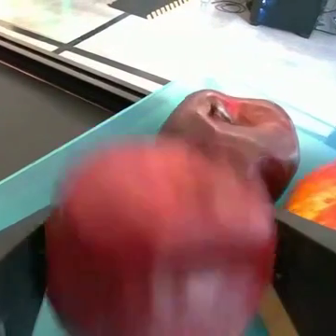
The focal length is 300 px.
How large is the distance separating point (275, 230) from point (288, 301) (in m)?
0.021

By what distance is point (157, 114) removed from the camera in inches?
6.76

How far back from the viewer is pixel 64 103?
0.259m

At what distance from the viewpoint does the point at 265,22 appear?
252.3cm

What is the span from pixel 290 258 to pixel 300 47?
2.524 m

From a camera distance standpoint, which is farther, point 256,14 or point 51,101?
point 256,14

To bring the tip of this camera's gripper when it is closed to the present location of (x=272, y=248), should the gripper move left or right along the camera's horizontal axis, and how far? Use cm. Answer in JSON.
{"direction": "right", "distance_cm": 3.3}

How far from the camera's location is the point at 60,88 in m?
0.272

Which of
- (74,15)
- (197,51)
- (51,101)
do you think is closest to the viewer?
(51,101)

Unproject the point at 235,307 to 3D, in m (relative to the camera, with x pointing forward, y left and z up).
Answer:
(0.080, -0.017, -0.035)

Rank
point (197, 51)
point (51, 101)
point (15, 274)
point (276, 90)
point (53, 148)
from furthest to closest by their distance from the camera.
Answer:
1. point (197, 51)
2. point (276, 90)
3. point (51, 101)
4. point (53, 148)
5. point (15, 274)

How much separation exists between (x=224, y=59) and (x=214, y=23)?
1.879 ft

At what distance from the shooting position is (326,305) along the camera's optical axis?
0.079 m

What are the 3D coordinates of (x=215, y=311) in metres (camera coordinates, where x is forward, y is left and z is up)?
(0.077, -0.011, -0.035)

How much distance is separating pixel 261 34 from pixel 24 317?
264.8 cm

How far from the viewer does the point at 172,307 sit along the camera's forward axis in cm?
7.2

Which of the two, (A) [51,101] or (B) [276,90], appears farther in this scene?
(B) [276,90]

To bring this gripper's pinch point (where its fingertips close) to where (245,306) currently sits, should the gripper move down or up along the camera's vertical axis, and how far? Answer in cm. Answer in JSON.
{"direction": "down", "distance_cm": 1.8}

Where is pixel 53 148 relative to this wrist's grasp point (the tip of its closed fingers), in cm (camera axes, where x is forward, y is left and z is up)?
(11.2, 8.2, 3.4)

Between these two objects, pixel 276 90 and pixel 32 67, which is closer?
pixel 32 67

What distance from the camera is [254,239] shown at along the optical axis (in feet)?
0.265

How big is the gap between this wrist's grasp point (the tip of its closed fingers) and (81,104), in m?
0.182

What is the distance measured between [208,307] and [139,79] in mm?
1860

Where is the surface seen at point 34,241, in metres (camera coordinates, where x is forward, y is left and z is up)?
(0.078, 0.036, -0.020)

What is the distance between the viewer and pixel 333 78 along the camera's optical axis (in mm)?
2033

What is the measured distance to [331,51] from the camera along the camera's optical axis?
2.284 m

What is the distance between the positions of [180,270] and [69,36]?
95.97 inches
